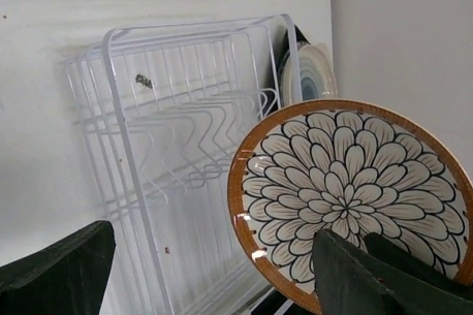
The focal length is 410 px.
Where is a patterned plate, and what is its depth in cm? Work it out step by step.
Pixel: (347, 167)
Edges: (233, 224), (466, 176)
Size in pixels = sqrt((466 - 233)^2 + (224 - 176)^2) = 238 px
Actual size ≈ 19.2 cm
Depth = focal length * actual size / size in pixels = 410 * 19.2 / 238 = 33.1 cm
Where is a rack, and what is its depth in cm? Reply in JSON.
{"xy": [170, 95], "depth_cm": 53.1}
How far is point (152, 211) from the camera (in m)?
0.523
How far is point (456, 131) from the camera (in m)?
0.795
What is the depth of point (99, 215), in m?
0.459
